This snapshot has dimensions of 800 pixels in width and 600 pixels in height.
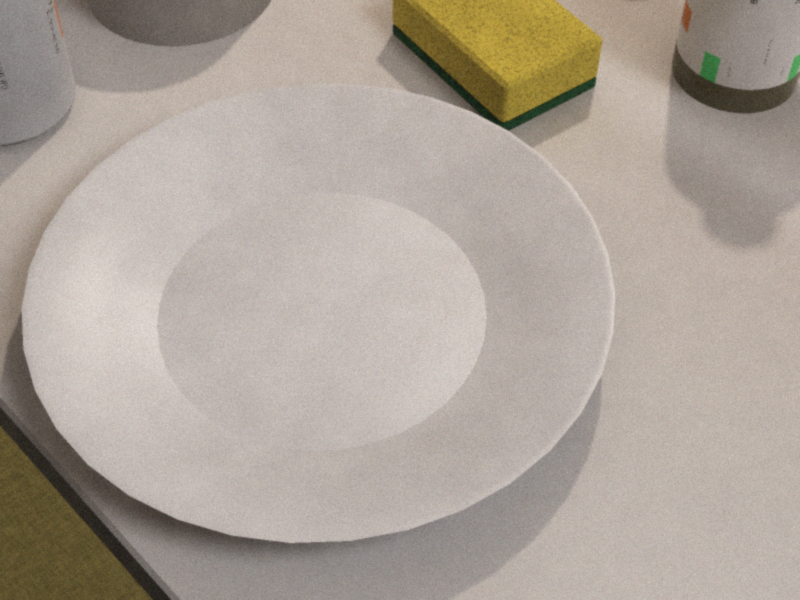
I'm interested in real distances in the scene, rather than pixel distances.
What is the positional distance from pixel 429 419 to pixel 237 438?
0.244ft

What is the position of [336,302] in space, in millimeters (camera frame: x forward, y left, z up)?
(548, 26, -1)

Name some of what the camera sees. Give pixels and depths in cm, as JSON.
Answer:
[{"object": "plate", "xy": [318, 312], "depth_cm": 54.4}]

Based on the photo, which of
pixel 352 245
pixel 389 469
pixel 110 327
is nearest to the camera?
pixel 389 469

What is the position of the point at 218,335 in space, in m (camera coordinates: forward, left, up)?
(0.537, 0.074, -0.014)

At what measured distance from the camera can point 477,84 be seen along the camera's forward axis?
61.3 centimetres

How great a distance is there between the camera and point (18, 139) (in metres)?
0.605

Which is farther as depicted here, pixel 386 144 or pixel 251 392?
pixel 386 144

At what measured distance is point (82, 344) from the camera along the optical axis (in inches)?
20.45

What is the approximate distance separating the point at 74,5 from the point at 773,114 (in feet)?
1.162

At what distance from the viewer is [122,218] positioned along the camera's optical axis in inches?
22.14

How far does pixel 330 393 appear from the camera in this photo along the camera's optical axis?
51.9 centimetres

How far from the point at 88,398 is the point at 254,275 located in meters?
0.093

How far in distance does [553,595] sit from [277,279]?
178 mm

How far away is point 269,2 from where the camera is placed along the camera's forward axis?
0.677 meters

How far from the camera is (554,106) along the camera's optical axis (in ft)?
2.056

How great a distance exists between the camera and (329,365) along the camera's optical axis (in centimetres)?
52.7

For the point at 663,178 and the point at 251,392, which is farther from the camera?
the point at 663,178
